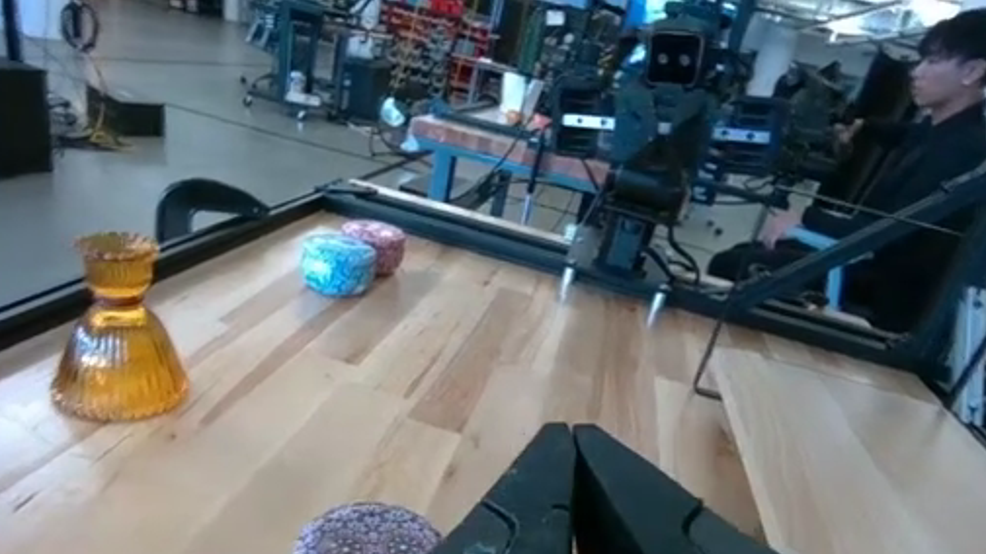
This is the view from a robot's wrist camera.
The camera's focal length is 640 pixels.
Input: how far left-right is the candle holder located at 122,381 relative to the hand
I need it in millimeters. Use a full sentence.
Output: The TCP must translate sideways to align with the candle holder located at 122,381, by 225 millimeters left.
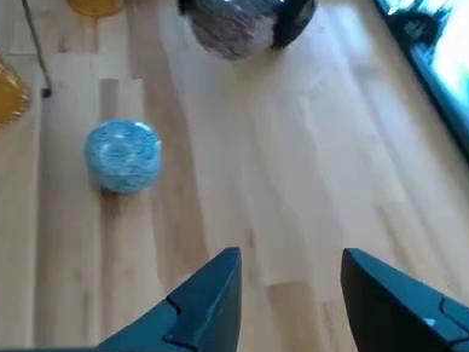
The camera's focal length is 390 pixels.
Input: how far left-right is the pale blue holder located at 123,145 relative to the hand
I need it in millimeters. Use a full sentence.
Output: The TCP must translate sideways to align with the pale blue holder located at 123,145, by 127 millimeters left.
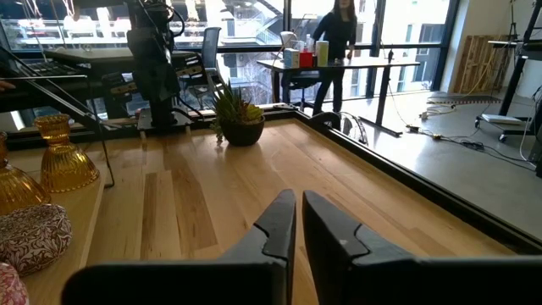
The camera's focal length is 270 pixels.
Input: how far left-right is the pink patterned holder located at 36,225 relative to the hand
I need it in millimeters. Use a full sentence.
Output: The TCP must translate sideways to align with the pink patterned holder located at 36,225, by 217 millimeters left.
